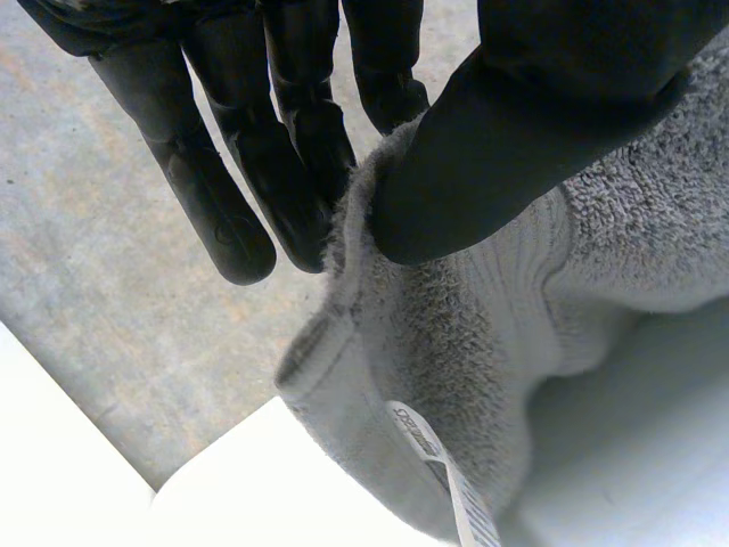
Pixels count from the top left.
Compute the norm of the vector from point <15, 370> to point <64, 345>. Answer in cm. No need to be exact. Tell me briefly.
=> Estimated: 7 cm.
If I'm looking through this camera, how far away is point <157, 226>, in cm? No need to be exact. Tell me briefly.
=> Its depth is about 65 cm.
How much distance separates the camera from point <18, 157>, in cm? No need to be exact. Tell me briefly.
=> About 60 cm.
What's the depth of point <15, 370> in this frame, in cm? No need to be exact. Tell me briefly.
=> 57 cm, roughly.
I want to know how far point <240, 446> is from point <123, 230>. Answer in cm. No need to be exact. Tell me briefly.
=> Estimated: 35 cm.
